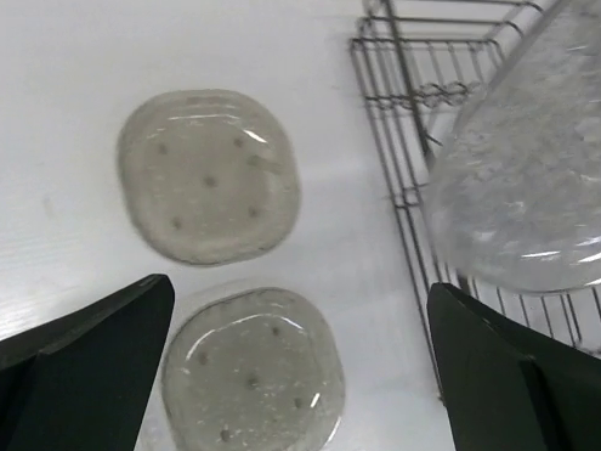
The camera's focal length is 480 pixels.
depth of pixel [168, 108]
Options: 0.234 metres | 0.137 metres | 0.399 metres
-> 0.399 metres
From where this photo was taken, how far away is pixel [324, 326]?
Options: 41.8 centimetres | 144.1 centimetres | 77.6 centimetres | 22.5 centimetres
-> 41.8 centimetres
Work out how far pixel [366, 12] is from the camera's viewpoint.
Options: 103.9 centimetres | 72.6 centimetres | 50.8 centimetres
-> 50.8 centimetres
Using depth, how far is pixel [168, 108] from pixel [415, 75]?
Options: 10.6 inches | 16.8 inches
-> 10.6 inches
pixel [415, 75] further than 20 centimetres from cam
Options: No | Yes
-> Yes
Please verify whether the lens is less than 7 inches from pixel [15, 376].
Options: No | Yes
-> Yes
